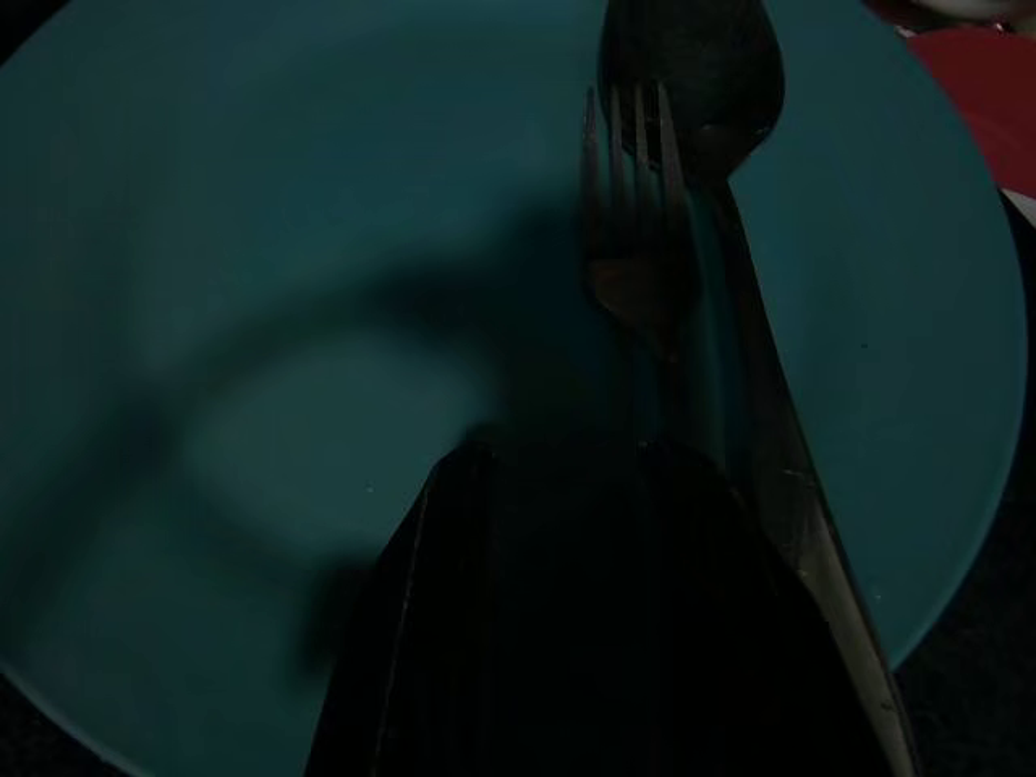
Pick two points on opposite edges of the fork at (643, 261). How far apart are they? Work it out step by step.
Real span ≈ 2.2 cm
Edge pixels: (582, 271), (693, 253)
Apparent span = √((693 − 582)² + (271 − 253)²) = 112 px
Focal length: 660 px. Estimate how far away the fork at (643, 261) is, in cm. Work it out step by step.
Distance from the camera = focal length × real span ÷ apparent span = 660 × 2.2 ÷ 112 = 13.0 cm
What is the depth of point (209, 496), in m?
0.114
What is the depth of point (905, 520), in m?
0.113
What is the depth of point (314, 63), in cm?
15.0
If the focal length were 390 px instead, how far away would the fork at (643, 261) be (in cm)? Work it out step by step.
Distance from the camera = focal length × real span ÷ apparent span = 390 × 2.2 ÷ 112 = 7.7 cm
